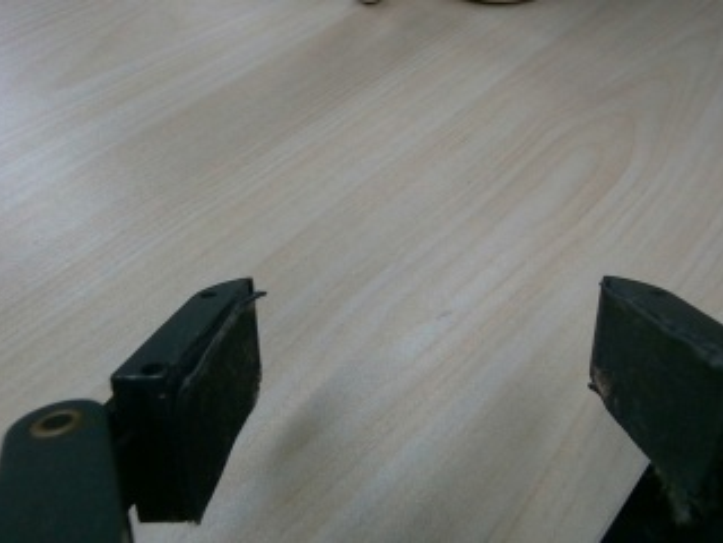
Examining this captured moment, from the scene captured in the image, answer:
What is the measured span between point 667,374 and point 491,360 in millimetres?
55

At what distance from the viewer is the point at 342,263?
14.5cm

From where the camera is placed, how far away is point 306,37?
0.708 feet

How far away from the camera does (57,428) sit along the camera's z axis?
0.211 ft

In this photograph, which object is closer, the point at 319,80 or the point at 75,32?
the point at 319,80

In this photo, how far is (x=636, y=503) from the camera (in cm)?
10.4

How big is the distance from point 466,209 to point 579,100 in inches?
2.80

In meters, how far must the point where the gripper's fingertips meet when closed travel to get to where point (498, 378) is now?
0.028

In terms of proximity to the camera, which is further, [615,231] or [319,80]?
[319,80]

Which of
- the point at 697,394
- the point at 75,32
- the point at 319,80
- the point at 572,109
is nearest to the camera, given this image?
the point at 697,394

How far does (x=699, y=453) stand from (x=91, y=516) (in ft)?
0.246

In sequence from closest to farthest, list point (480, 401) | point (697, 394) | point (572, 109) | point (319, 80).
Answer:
point (697, 394) < point (480, 401) < point (572, 109) < point (319, 80)

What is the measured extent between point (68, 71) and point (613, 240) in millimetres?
223

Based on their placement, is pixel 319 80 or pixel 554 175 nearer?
pixel 554 175

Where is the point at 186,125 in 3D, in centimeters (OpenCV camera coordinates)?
(-6.5, -5.4, 18.6)

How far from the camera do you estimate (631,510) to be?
4.09 inches

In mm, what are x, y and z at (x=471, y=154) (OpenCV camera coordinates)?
(38, -40, 167)

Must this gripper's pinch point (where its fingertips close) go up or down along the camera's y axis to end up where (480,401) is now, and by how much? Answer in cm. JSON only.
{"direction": "down", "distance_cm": 2.4}

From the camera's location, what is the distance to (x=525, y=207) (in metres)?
0.153

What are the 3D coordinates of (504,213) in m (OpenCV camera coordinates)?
(0.045, -0.018, 0.152)

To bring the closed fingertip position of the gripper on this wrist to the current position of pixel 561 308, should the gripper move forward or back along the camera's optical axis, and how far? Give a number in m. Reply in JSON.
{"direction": "forward", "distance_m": 0.019}

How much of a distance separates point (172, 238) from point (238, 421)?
0.086 meters

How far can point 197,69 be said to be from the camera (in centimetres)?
20.7

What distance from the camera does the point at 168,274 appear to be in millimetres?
147

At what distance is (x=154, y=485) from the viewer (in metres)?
0.068

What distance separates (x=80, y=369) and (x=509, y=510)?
0.112 meters

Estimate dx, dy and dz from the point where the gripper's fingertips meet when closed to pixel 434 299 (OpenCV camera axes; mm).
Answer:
(5, 0, 23)
